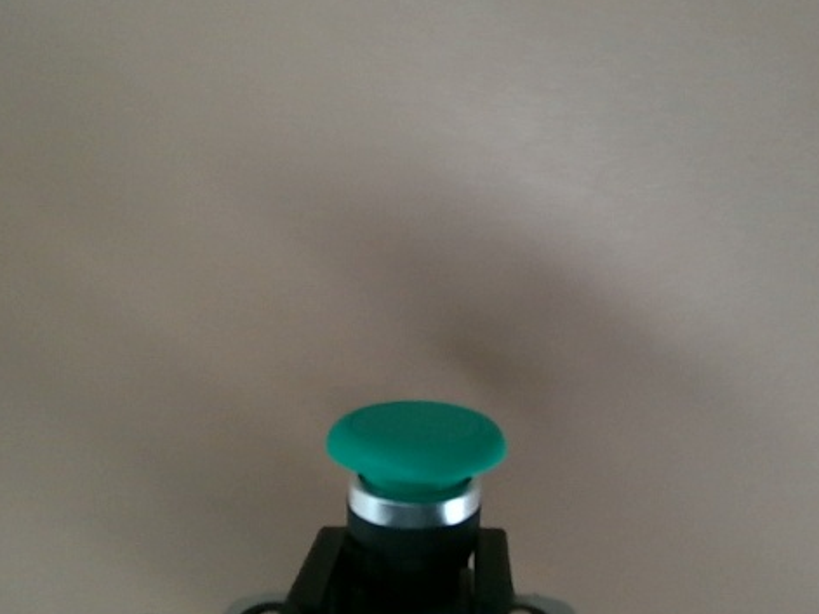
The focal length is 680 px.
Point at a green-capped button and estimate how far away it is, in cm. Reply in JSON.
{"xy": [414, 453], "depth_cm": 14.7}
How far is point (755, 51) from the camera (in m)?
0.319
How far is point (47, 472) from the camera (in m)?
0.398
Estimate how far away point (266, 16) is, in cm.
33.8
